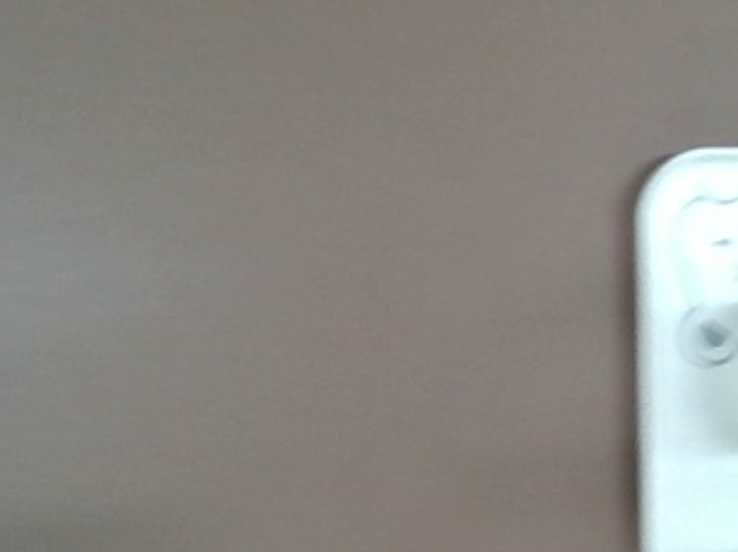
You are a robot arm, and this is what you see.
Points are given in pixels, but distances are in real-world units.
Input: What's the straight distance from the spot at column 172, row 480 over to the spot at column 220, row 517? Use a full sentence.
Output: The distance separating the spot at column 172, row 480 and the spot at column 220, row 517 is roughly 2.7 centimetres.
Input: How far away from the viewer does the spot at column 662, row 350 sit? Use a full sentence.
Output: Measured from the camera, the spot at column 662, row 350 is 43.8 centimetres away.
Input: I need the actual distance from the tray at column 719, row 517 to the spot at column 662, row 350, not the on-screen one. Use a full sentence.
Output: Between the tray at column 719, row 517 and the spot at column 662, row 350, the distance is 9.0 centimetres.
Input: How far off is the tray at column 719, row 517 from whoever took this picture? Use a full sentence.
Output: In this image, the depth of the tray at column 719, row 517 is roughly 43.6 centimetres.
Input: Depth reading at the spot at column 78, row 389? Use a full sentence.
Output: The spot at column 78, row 389 lies at roughly 44.2 centimetres from the camera.
Input: For this image, determine the depth of the spot at column 170, row 239. Use a full sentence.
Output: In this image, the depth of the spot at column 170, row 239 is roughly 44.3 centimetres.
